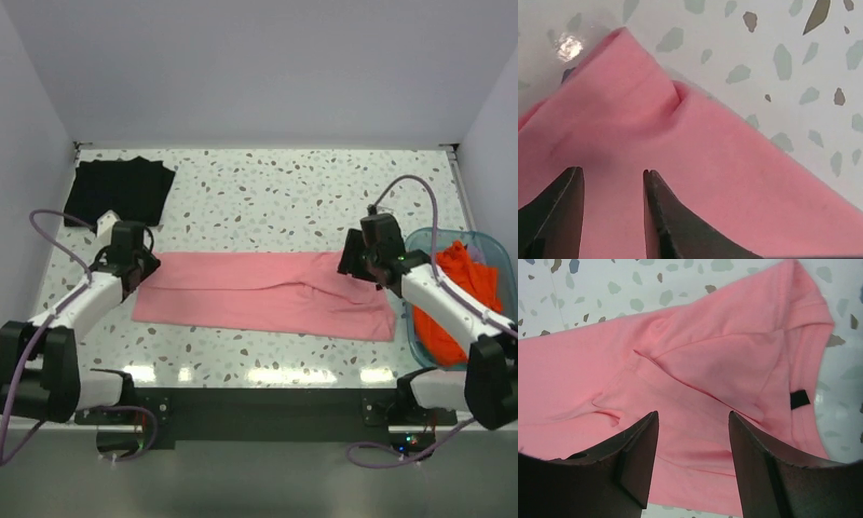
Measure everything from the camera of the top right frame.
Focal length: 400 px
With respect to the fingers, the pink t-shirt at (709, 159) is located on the right.
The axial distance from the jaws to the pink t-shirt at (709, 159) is 4 centimetres.
